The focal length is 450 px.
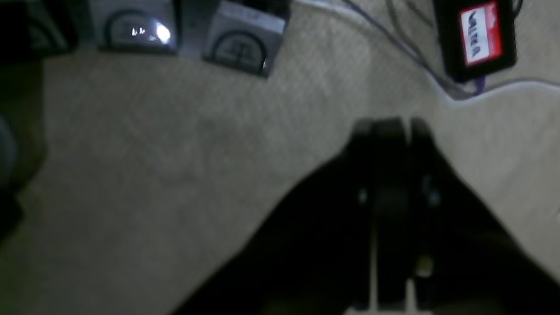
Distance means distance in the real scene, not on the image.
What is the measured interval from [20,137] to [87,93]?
4.08 inches

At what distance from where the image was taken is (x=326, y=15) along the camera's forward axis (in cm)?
60.4

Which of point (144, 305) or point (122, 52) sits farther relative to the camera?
point (144, 305)

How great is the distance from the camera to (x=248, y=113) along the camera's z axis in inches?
26.21

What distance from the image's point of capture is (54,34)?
0.577 m

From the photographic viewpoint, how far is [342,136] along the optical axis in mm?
694

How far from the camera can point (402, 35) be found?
61.9 cm

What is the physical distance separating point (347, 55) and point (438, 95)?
166 mm

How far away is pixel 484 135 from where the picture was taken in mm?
721

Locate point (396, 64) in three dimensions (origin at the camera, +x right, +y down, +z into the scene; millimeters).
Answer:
(173, -139, 643)

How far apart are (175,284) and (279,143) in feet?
1.004

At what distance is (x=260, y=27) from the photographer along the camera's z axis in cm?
57.5

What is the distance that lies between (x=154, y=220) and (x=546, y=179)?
27.47 inches

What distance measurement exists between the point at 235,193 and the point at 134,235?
0.539 ft

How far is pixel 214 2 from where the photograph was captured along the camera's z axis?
56.3 centimetres

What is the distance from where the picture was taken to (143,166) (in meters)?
0.693

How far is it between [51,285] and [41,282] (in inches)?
0.55

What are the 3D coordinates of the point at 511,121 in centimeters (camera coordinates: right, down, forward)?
(40.1, -6.3, 71.3)

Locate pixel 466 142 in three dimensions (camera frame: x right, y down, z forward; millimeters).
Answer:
(320, -26, 724)
